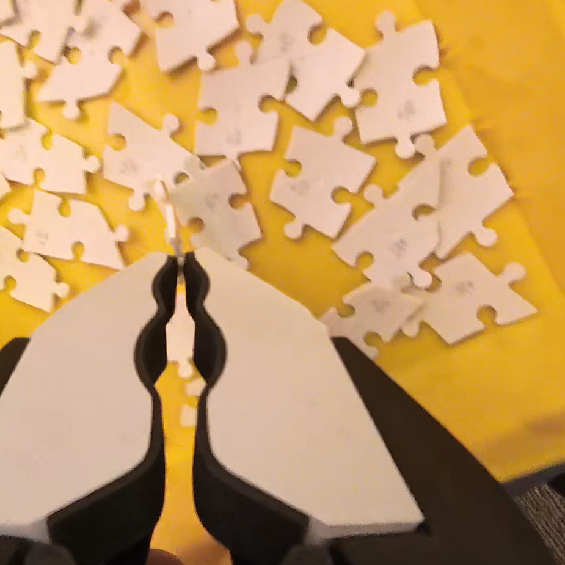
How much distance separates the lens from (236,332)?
0.095m

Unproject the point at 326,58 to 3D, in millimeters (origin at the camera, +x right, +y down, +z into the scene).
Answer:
(11, -69, 160)

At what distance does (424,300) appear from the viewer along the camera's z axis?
0.175 metres

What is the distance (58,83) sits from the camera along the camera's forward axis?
0.519 ft

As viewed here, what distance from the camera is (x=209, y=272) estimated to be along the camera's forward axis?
0.369 feet

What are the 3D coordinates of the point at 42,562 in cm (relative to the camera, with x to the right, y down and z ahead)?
(-2.8, 3.3, 5.3)

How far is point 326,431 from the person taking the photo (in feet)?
0.254

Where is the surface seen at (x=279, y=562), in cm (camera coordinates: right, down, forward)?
(-0.1, 3.9, 6.8)

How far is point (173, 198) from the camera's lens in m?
0.166

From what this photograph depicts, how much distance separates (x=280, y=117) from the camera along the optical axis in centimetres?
16.6

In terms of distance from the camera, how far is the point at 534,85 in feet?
0.447

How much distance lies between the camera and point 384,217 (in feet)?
0.556
